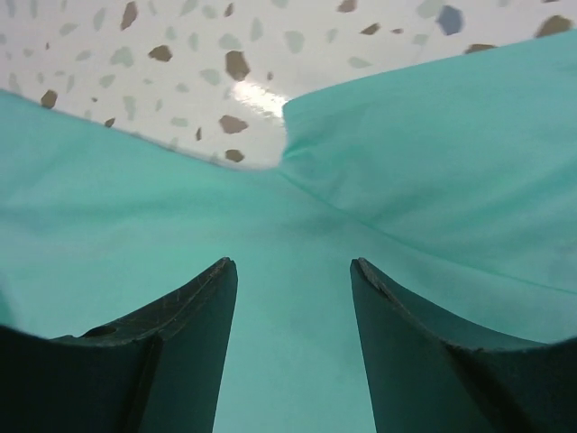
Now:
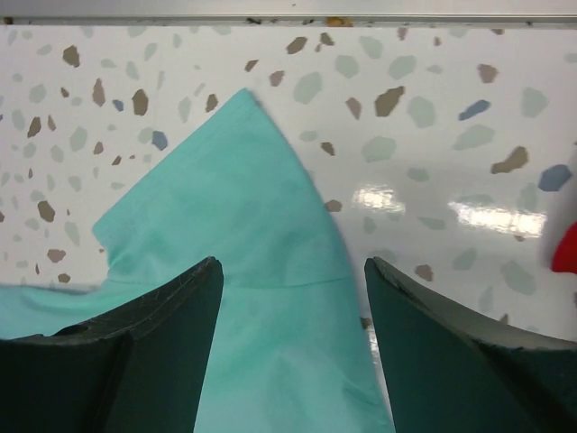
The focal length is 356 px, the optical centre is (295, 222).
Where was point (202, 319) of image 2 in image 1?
on the gripper
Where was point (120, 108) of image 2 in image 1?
out of view
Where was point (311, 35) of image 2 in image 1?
out of view
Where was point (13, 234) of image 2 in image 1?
[178, 82]
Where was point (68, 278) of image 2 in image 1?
[240, 157]
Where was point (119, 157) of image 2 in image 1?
[376, 25]
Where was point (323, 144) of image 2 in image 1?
out of view
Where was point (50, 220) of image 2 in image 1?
[239, 79]
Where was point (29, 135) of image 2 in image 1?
out of view
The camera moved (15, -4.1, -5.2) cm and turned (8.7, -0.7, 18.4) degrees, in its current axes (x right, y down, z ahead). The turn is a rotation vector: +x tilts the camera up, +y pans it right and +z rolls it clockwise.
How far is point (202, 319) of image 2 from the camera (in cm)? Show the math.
In image 1: it moves with the camera, so can't triangulate
Estimated depth ≈ 11.8 cm
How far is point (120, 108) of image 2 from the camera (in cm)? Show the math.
In image 1: out of view, so can't triangulate
Estimated depth ≈ 26.5 cm
